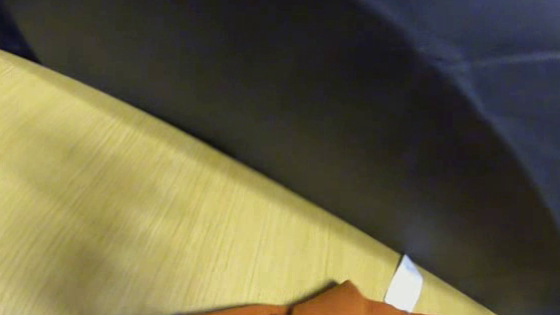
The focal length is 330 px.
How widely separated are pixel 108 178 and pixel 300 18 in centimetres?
16.2

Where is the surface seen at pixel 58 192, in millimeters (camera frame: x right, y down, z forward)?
(-139, 18, 167)

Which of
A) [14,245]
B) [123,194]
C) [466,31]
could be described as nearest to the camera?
[466,31]

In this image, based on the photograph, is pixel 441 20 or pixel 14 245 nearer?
pixel 441 20

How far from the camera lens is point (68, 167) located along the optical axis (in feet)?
0.595

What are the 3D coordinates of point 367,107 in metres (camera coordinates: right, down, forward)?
(0.047, -0.032, 0.167)

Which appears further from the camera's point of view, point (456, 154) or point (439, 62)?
point (456, 154)

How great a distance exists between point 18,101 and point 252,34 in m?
0.186

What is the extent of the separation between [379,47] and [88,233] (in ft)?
0.637

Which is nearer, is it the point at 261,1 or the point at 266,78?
the point at 261,1

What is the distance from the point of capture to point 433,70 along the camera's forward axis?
0.428ft

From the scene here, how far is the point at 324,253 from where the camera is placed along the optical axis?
259 millimetres

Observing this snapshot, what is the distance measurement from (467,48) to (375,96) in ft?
0.192

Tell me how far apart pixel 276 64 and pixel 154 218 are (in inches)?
5.20

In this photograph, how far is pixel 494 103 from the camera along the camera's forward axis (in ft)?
0.419

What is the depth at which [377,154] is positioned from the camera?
0.656 ft

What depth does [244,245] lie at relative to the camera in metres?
0.218

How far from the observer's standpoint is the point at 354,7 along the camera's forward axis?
11.8 centimetres

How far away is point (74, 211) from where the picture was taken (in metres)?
0.167

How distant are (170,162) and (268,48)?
0.412 feet

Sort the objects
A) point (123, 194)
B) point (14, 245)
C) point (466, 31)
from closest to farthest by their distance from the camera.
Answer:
point (466, 31) → point (14, 245) → point (123, 194)

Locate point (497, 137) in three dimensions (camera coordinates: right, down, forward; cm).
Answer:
(11.6, -1.9, 14.5)

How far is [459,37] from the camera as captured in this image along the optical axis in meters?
0.109
